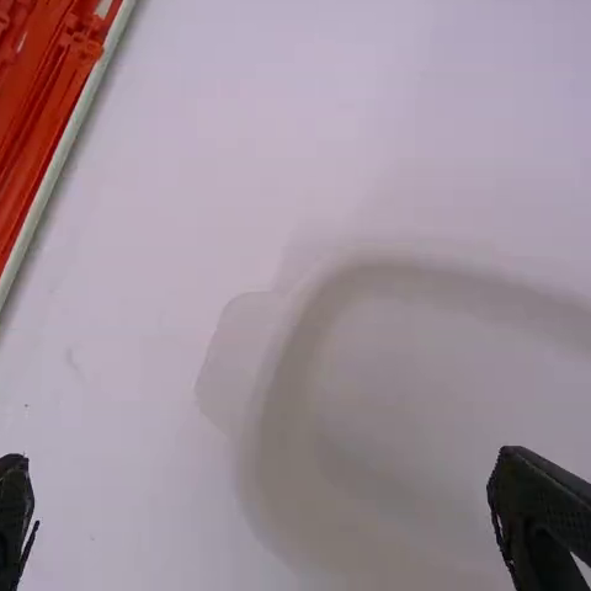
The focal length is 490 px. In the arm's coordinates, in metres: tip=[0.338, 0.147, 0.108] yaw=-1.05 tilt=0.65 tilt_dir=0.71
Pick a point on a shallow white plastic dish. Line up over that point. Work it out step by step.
Shallow white plastic dish: pixel (403, 368)
Spot straight below the gripper: (307, 426)
Offset right in the picture: about 0.045 m
Offset up in the picture: about 0.027 m
Picture right, in the arm's axes = (cos(yaw), sin(yaw)) = (cos(-1.05), sin(-1.05)) = (0.498, -0.867)
Picture up, in the arm's axes = (-sin(yaw), cos(yaw)) = (0.867, 0.498)
Move = offset right * picture right + offset up * picture up = 0.045 * (0.498, -0.867) + 0.027 * (0.867, 0.498) = (0.046, -0.026) m
Goal = tip + move = (0.338, 0.147) + (0.046, -0.026) = (0.384, 0.121) m
Distance to move = sqrt(0.046^2 + (-0.026)^2) = 0.053 m
Lined up before the move (within 0.02 m)? 0.053 >= 0.02, so no
